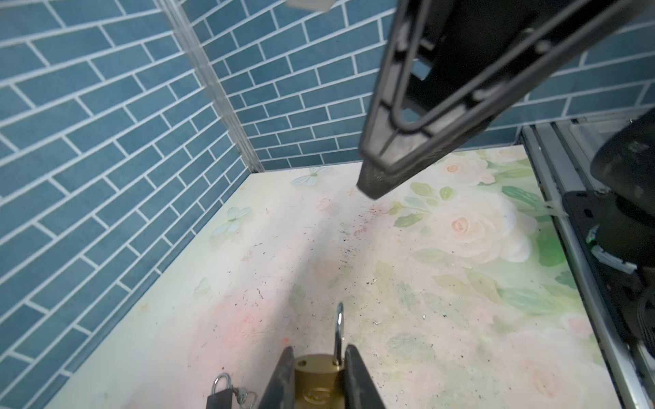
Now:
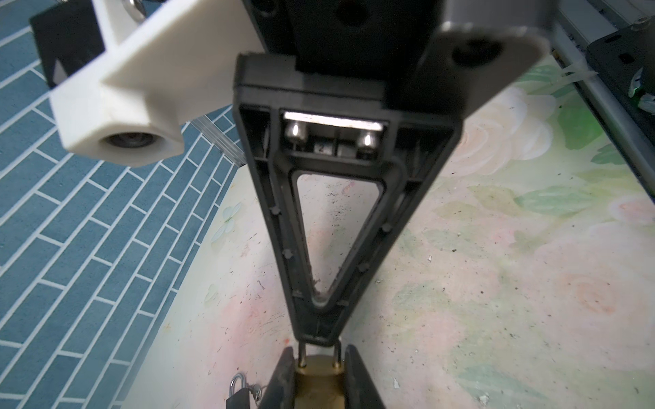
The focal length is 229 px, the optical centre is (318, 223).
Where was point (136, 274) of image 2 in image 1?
[127, 244]
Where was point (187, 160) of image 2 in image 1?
[208, 150]
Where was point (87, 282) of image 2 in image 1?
[78, 238]
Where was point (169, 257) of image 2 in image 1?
[163, 236]
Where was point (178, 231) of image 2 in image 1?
[179, 215]
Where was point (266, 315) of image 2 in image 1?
[261, 324]
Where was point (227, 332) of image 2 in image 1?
[216, 330]
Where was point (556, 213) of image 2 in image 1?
[526, 310]
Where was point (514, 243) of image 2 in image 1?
[492, 324]
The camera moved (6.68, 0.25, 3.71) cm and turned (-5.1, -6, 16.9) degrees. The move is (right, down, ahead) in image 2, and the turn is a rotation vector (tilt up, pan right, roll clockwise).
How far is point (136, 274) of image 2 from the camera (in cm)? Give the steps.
Match in image 1: (127, 244)
Lens distortion: small
With the camera's turn undone = (127, 244) rotated by (5.1, 6, -16.9) degrees = (176, 270)
Parallax in x = 176 - 136 = 40 px
Pixels from centre = 176 - 318 = -142 px
Depth = (focal length · move right - pixels from centre · move ahead) / parallax = (229 · 6.68 - (-142) · 3.71) / 40 = (1529.72 - (-526.82)) / 40 = 2056.54 / 40 = 51.4 cm
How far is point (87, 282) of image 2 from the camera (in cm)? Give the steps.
Match in image 1: (78, 238)
Lens distortion: small
With the camera's turn undone = (78, 238) rotated by (5.1, 6, -16.9) degrees = (136, 276)
Parallax in x = 136 - 87 = 49 px
Pixels from centre = 136 - 318 = -182 px
Depth = (focal length · move right - pixels from centre · move ahead) / parallax = (229 · 6.68 - (-182) · 3.71) / 49 = (1529.72 - (-675.22)) / 49 = 2204.94 / 49 = 45.0 cm
